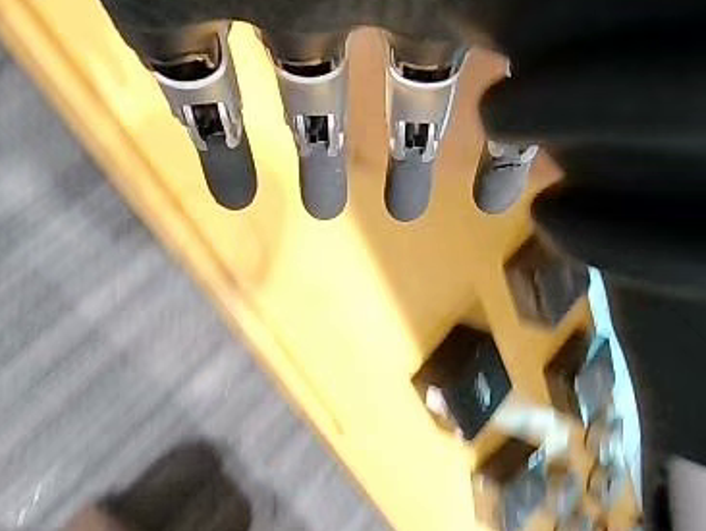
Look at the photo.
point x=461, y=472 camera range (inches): 29.3
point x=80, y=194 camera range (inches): 23.5
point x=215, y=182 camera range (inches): 6.4
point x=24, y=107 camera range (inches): 22.0
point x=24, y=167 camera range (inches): 22.2
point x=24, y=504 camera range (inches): 23.5
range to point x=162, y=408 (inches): 26.8
